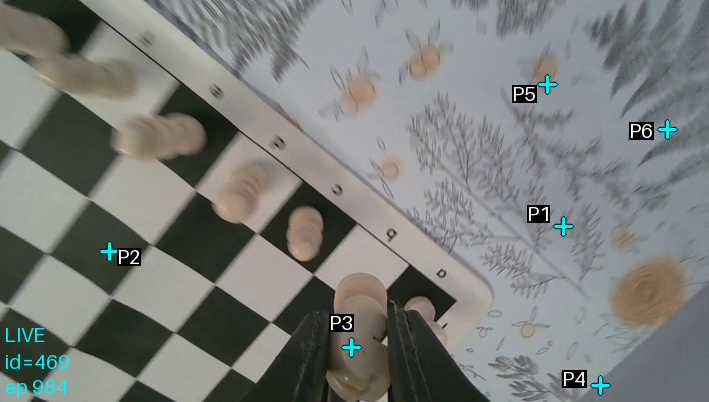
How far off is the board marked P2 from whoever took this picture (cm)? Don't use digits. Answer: Eighteen centimetres
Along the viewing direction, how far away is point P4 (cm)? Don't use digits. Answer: Twenty-three centimetres
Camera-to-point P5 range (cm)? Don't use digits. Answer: Eighteen centimetres
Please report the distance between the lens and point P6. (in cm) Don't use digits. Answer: Nineteen centimetres
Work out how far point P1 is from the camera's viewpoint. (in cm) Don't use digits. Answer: Twenty centimetres
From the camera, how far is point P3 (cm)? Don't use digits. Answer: Nine centimetres
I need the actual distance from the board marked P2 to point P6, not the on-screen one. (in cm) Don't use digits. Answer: Thirty centimetres
